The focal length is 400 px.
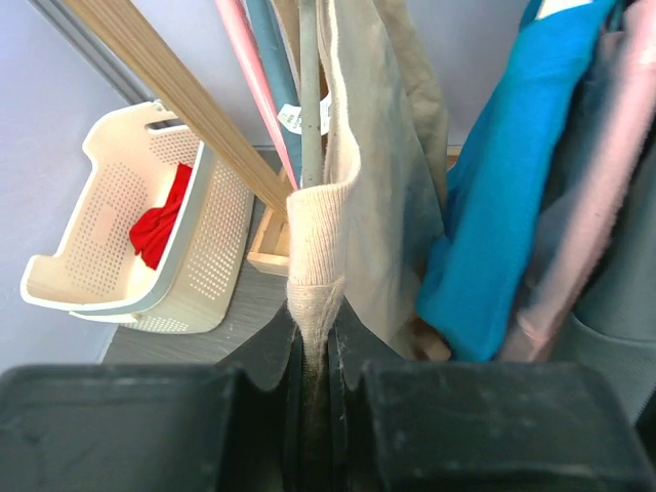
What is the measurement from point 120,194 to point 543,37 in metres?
0.781

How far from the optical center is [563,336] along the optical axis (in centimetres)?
18.7

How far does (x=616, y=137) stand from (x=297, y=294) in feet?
0.477

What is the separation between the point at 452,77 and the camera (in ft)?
1.921

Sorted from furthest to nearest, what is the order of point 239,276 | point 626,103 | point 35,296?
point 239,276, point 35,296, point 626,103

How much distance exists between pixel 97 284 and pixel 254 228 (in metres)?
0.298

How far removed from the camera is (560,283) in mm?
184

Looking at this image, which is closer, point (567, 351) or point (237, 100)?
point (567, 351)

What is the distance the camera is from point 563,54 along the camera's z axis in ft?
0.481

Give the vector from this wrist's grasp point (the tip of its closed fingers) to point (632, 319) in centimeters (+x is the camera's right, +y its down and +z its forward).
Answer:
(12.8, 1.0, 1.1)

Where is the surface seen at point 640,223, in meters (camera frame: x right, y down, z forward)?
(0.120, -0.010, 0.150)

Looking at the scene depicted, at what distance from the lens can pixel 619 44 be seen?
0.153m

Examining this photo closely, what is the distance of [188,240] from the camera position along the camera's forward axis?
56.8 centimetres

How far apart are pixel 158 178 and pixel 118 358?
14.41 inches

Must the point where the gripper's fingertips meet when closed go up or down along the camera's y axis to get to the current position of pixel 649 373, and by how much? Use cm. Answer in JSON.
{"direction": "down", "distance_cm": 3.4}

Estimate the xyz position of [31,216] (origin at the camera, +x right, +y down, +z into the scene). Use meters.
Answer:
(-0.481, -0.056, 0.658)

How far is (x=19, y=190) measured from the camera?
638 mm

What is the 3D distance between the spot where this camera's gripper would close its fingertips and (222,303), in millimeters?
556

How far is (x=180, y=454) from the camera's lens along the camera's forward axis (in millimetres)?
30

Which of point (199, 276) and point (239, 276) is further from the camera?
point (239, 276)

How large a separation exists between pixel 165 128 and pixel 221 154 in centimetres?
27.9

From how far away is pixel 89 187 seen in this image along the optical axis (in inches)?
27.97

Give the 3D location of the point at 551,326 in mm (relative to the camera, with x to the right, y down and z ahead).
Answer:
(111, 37, 194)

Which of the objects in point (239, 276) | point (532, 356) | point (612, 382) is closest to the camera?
point (612, 382)

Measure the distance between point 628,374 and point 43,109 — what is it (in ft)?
2.683

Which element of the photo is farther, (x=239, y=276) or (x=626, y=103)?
(x=239, y=276)

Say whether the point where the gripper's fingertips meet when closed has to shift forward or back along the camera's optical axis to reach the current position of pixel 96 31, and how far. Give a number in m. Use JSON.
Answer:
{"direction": "forward", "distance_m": 0.214}
